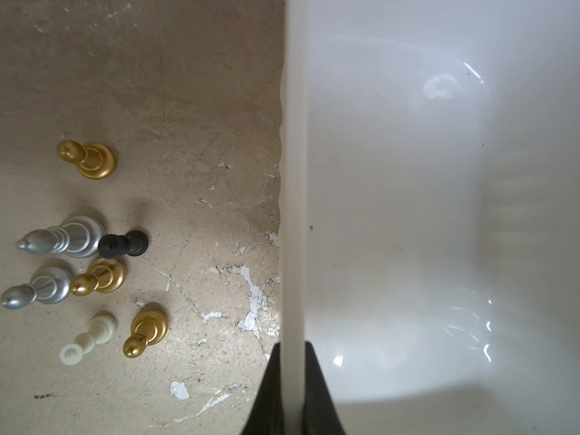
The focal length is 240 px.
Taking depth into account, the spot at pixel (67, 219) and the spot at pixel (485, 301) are 11.2 inches apart.
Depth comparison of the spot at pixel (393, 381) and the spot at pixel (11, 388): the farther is the spot at pixel (11, 388).
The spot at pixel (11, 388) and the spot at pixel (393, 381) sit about 10.4 inches from each other.
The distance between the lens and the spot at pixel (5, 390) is 6.9 inches.
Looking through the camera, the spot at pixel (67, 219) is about 6.8 inches away.
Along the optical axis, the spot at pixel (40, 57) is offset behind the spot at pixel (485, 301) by 1.0 inches.
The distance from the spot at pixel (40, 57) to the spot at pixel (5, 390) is 8.9 inches.
